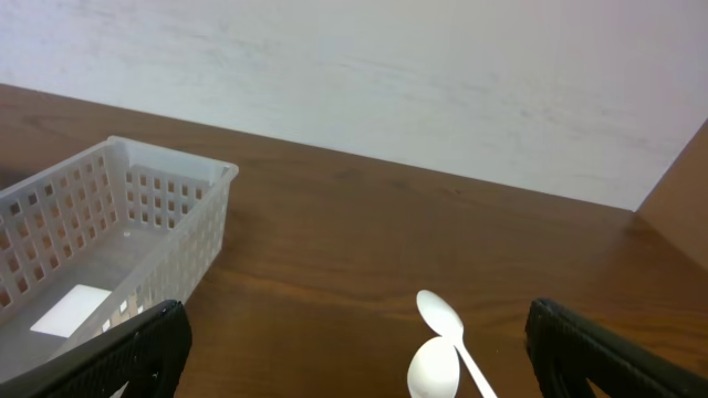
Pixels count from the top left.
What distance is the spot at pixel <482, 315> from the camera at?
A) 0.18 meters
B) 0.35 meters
B) 0.35 meters
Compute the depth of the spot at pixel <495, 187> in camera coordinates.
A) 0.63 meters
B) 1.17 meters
A) 0.63 meters
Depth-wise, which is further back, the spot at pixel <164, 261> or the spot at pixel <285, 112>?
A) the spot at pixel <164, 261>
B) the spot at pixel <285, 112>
B) the spot at pixel <285, 112>
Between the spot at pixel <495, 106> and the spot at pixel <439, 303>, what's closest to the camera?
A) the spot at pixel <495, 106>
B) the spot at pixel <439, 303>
B) the spot at pixel <439, 303>
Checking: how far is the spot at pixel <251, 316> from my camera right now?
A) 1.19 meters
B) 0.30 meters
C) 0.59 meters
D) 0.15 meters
B) 0.30 meters
